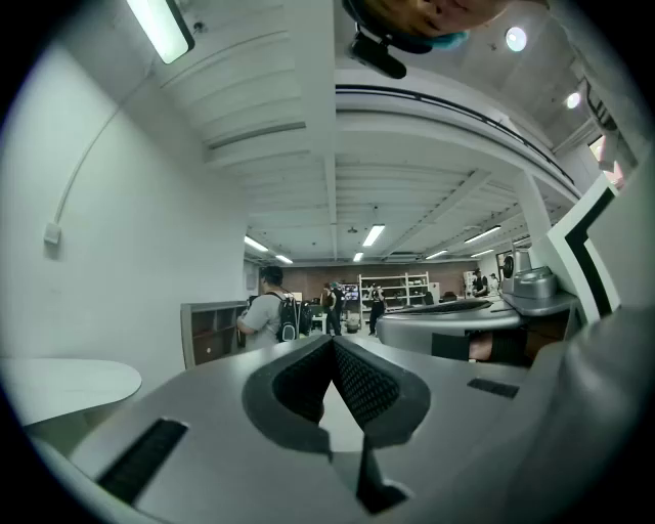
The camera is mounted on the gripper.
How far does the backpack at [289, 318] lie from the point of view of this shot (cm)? about 114.6 cm
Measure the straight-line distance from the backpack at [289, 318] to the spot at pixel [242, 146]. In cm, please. about 163.6 cm
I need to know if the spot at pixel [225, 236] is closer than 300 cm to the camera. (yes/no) yes
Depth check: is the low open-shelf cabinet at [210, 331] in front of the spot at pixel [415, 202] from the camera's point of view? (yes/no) yes
